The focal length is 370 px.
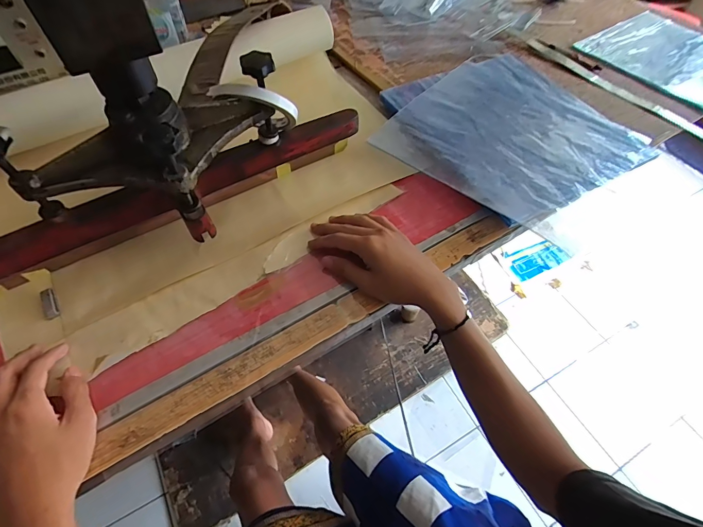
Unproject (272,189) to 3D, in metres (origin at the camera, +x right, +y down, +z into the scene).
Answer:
(-0.106, -0.100, 0.497)

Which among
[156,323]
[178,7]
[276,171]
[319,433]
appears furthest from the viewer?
[319,433]

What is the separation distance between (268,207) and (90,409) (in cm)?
28.1

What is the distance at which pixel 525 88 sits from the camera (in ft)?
1.969

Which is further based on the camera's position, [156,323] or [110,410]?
[156,323]

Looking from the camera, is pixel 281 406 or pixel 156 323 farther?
pixel 281 406

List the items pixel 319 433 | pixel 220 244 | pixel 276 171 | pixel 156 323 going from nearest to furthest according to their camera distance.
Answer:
pixel 156 323 → pixel 220 244 → pixel 276 171 → pixel 319 433

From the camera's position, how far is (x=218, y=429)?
103.7cm

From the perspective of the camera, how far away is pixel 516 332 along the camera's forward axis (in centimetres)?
138.5

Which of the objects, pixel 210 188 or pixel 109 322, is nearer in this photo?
pixel 109 322

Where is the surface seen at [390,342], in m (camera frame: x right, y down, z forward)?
(0.138, 0.279, 1.305)

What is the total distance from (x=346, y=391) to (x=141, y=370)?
927mm

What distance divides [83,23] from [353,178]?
0.319 meters

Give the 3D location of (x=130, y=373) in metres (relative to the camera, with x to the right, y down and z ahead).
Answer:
(-0.216, 0.107, 0.362)

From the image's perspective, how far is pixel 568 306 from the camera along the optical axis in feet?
4.690

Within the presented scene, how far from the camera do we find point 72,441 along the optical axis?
0.306 metres

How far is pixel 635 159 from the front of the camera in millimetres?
499

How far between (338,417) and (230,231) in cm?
44.7

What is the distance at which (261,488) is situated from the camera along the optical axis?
0.645m

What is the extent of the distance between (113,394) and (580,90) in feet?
2.628

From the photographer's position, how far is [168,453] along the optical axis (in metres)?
1.062

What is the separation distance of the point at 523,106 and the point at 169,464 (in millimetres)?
1222

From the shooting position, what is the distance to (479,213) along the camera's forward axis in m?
0.469
